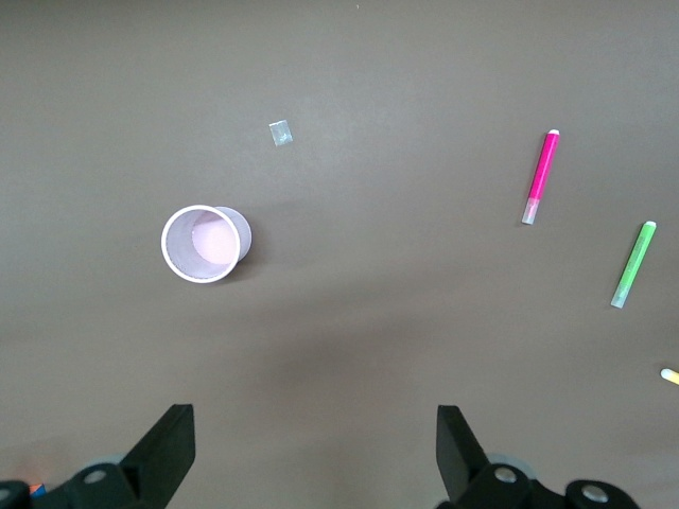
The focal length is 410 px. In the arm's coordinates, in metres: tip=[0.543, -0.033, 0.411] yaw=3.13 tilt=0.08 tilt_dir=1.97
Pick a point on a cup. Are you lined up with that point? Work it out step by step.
Cup: at (206, 239)
Spot straight below the gripper: (325, 255)
Error right in the picture ≈ -0.160 m
Error up in the picture ≈ 0.027 m
Picture right, in the arm's axes = (cos(yaw), sin(yaw)) = (cos(3.13), sin(3.13)) = (-1.000, 0.012)
Picture up, in the arm's axes = (-sin(yaw), cos(yaw)) = (-0.012, -1.000)
Move = error right · picture right + error up · picture up = -0.160 · (-1.000, 0.012) + 0.027 · (-0.012, -1.000) = (0.160, -0.029) m
Goal = tip + move = (0.543, -0.033) + (0.160, -0.029) = (0.703, -0.062) m
Distance to move = √(0.160² + (-0.029)²) = 0.163 m
Lined up (within 0.02 m)? 0.163 ≥ 0.02, so no
